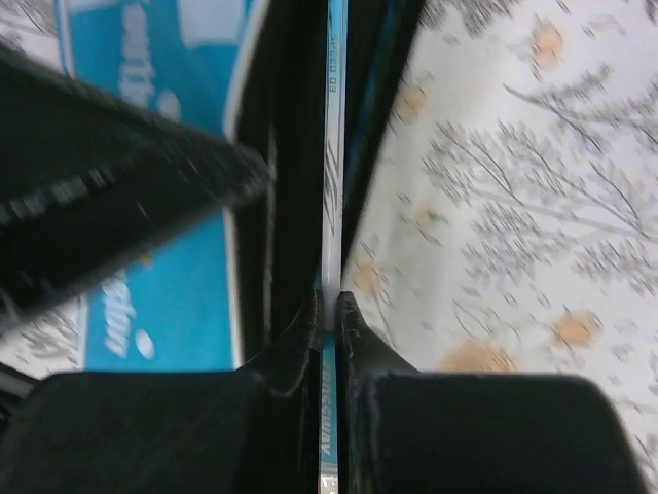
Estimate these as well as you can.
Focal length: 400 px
the point at <422, 254> depth estimate: 0.20 meters
distance from camera to the point at <58, 136>: 0.10 meters
measured distance the point at <570, 29> to the point at <370, 417>: 0.20 meters
point-to-point distance the point at <416, 126>–the point at <58, 136>: 0.14 meters
larger camera distance the point at <370, 417> or the point at <570, 29>: The point at <570, 29>
the point at <59, 77> camera range: 0.10 meters
the point at <185, 221> z-depth: 0.12 meters
distance from the point at <59, 77> to the point at <422, 254>: 0.16 meters
